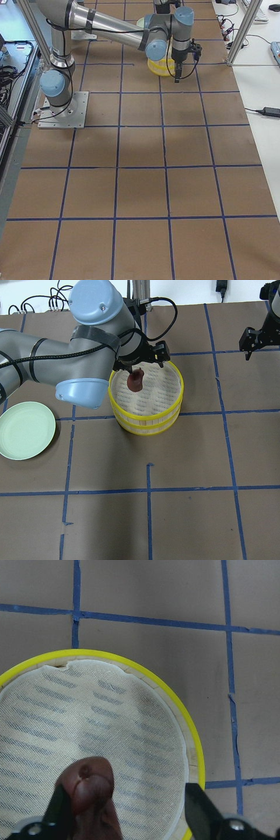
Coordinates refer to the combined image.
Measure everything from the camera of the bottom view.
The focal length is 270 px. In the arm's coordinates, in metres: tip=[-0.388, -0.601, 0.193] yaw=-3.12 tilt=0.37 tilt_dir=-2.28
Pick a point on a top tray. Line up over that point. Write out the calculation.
Top tray: at (145, 758)
Going straight down, the gripper lands at: (78, 770)
Gap right in the picture ≈ 0.055 m
Gap up in the picture ≈ 0.017 m
Picture right, in the arm's axes = (cos(yaw), sin(yaw)) = (cos(-3.12), sin(-3.12)) = (-1.000, -0.022)
Picture up, in the arm's axes = (-sin(yaw), cos(yaw)) = (0.022, -1.000)
Move = gap right × picture right + gap up × picture up = 0.055 × (-1.000, -0.022) + 0.017 × (0.022, -1.000) = (-0.055, -0.018) m
Target = tip + move = (-0.388, -0.601) + (-0.055, -0.018) = (-0.443, -0.619) m
Distance to move = √((-0.055)² + (-0.018)²) = 0.058 m
Lined up to begin with (within 0.02 m)? 0.058 ≥ 0.02, so no
